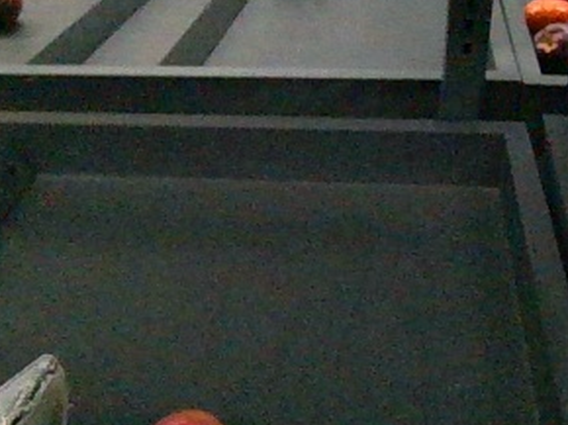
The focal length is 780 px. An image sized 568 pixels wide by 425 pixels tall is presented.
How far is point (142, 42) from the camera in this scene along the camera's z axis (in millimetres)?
1253

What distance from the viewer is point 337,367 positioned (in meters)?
0.660

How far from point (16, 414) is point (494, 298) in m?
0.672

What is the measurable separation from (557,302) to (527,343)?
0.044 m

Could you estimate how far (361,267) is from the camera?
0.762 m

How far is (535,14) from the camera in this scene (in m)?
1.206

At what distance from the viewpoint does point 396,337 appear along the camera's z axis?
0.685m

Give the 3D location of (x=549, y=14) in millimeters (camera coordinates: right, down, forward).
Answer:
(417, -311, 1204)

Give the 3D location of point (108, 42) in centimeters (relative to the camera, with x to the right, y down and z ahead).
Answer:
(-27.7, -27.1, 125.5)

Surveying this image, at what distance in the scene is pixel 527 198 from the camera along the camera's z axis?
76.7 cm

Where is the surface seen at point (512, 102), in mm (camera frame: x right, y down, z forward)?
(282, -136, 952)

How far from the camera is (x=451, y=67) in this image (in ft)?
2.904

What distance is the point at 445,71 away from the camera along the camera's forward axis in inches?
34.76

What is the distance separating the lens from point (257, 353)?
0.678 metres
